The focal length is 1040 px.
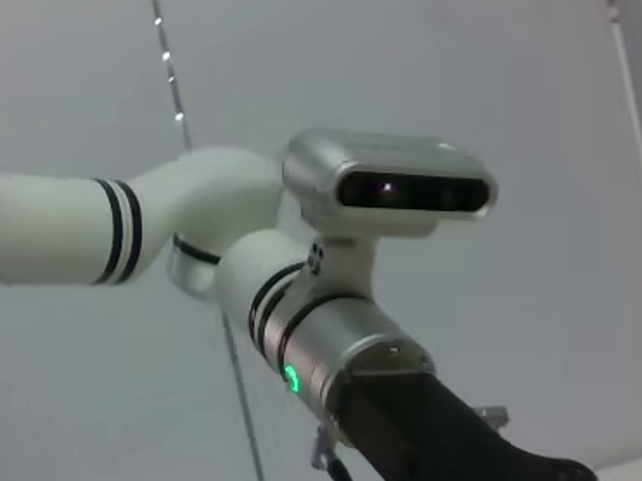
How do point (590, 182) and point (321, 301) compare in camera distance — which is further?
point (590, 182)

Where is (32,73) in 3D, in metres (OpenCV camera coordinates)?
(-0.242, -0.140, 0.867)

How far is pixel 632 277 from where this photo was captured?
0.996 m

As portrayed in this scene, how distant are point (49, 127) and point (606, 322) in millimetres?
533

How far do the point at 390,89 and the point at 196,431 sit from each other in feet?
1.140

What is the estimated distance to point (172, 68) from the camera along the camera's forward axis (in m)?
0.895

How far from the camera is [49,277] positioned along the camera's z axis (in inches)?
20.57

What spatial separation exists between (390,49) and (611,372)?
14.21 inches

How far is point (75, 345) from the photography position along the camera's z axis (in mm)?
881

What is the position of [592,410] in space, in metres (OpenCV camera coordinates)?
(0.248, 0.157, 0.987)

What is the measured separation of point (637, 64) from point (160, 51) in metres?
0.430

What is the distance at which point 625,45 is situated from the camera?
0.986 metres

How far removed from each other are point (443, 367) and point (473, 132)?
0.703 ft

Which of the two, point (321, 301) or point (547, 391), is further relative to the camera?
point (547, 391)

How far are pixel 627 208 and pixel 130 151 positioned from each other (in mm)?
458

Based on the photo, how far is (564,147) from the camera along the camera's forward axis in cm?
97.9

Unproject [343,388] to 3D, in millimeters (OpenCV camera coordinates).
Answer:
(11, 72, 510)

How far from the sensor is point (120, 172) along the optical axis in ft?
2.906

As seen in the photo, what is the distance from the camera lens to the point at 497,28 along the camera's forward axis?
96.2 cm

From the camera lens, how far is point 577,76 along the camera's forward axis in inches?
38.59

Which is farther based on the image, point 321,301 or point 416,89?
point 416,89
